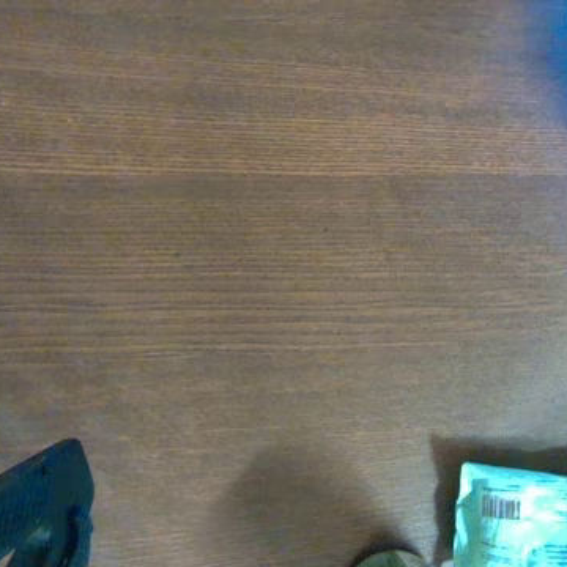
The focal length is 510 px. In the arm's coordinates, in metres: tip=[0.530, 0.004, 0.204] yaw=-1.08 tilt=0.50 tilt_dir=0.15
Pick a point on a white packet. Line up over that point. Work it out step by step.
White packet: pixel (528, 520)
Where the gripper would land: (280, 344)
Gap right in the picture: about 0.148 m
Gap up in the picture: about -0.104 m
Picture right, in the arm's axes = (cos(yaw), sin(yaw)) = (cos(-1.08), sin(-1.08)) = (0.471, -0.882)
Picture up, in the arm's axes = (-sin(yaw), cos(yaw)) = (0.882, 0.471)
Move = gap right * picture right + gap up * picture up = 0.148 * (0.471, -0.882) + (-0.104) * (0.882, 0.471) = (-0.022, -0.180) m
New position = tip + move = (0.530, 0.004) + (-0.022, -0.180) = (0.508, -0.176) m
Length of the move = sqrt((-0.022)^2 + (-0.180)^2) = 0.181 m
Lined up before the move (within 0.02 m)? 0.181 >= 0.02, so no
